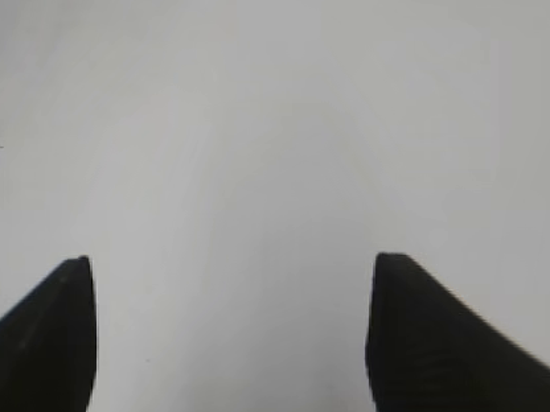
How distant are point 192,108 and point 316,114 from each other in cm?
8.1

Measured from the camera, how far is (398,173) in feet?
1.33

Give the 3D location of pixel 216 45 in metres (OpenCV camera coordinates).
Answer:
(-0.041, -0.113, 0.447)

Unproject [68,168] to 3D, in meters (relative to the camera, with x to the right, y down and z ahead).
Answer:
(-0.125, -0.023, 0.385)

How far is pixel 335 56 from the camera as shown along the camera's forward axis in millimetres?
451

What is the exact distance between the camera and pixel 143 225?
371 millimetres

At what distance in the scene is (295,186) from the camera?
1.291ft

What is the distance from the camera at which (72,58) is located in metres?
0.43

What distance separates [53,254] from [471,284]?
0.761 feet

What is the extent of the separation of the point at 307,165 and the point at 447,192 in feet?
0.28

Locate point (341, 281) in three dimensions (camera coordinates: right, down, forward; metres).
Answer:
(0.037, 0.042, 0.365)

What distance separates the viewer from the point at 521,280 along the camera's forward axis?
375mm

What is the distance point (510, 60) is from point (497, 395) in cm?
42.8

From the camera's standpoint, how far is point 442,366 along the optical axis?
90mm

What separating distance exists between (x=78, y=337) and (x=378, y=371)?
52 mm

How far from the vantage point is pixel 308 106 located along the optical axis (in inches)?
16.76

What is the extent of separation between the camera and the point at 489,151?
41.9 centimetres

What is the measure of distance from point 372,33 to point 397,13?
3.0 cm
